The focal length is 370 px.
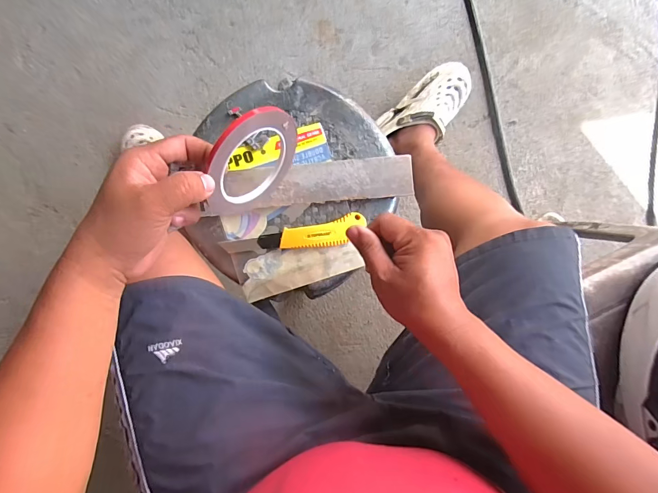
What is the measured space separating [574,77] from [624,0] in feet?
0.725

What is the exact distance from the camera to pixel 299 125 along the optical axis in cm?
53.4

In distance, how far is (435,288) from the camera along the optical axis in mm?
351

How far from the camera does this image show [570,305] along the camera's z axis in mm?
450

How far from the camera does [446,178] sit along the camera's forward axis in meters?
0.691

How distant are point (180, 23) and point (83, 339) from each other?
37.70 inches

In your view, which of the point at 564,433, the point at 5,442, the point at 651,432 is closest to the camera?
the point at 5,442

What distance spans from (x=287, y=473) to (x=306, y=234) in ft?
0.919

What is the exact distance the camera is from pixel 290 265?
0.518 meters

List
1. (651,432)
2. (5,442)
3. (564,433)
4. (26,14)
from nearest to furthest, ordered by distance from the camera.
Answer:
(5,442), (564,433), (651,432), (26,14)

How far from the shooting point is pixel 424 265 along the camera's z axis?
1.139 ft

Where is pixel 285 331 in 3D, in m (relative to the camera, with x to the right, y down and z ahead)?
(-0.062, 0.117, 0.507)

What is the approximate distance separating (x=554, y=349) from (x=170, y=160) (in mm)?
446

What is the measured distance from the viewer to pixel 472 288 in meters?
0.483

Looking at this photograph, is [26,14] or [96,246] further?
[26,14]

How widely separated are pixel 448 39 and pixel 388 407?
92.1 centimetres

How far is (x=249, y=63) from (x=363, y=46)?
0.984 feet

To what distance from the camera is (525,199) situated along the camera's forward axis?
966mm

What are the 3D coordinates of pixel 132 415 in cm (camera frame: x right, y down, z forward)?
(-20.7, 17.7, 37.6)

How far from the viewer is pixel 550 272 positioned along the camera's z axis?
45.1 centimetres

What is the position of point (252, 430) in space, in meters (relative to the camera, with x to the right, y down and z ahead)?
(-0.082, 0.194, 0.390)

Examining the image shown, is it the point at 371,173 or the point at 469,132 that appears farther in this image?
the point at 469,132

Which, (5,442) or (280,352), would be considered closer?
(5,442)
